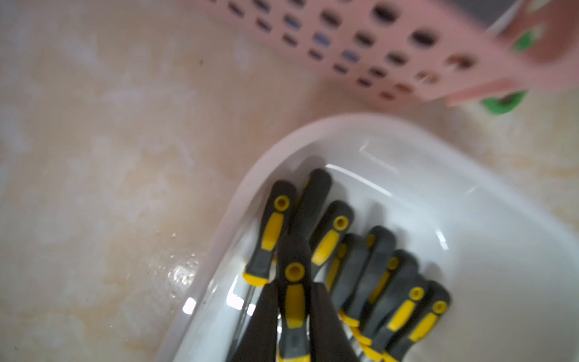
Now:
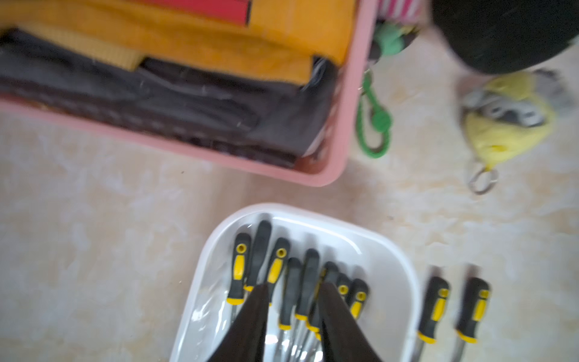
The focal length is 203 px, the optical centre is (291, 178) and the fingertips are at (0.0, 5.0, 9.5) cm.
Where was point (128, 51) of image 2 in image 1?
out of view
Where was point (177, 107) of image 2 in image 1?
out of view
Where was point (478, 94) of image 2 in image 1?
out of view
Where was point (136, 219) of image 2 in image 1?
[114, 122]
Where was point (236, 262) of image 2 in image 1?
[270, 223]
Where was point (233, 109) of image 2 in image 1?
out of view
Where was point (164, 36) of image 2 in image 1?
out of view
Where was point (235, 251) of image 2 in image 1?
[271, 206]
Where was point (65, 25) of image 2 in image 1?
out of view
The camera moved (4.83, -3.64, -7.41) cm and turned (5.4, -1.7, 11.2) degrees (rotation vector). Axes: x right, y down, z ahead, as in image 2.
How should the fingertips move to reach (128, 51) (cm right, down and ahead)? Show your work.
In image 1: out of view, so can't triangulate
Estimated depth ≈ 12.4 cm
Right of the camera ≈ -10.0 cm
Down from the camera ≈ -7.3 cm
From the fingertips = (right, down, depth) − fingertips = (-10.0, -7.3, 12.4) − (0.0, 5.0, 9.5) = (-10.0, -12.3, 2.9) cm
Between the fingers? no
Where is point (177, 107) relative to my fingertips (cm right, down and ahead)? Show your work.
In image 1: out of view, so can't triangulate
Estimated depth ≈ 14.2 cm
Right of the camera ≈ -8.0 cm
Down from the camera ≈ -4.7 cm
From the fingertips = (right, down, depth) − fingertips = (-8.0, -4.7, 14.2) − (0.0, 5.0, 9.5) = (-8.0, -9.7, 4.7) cm
Between the fingers? no
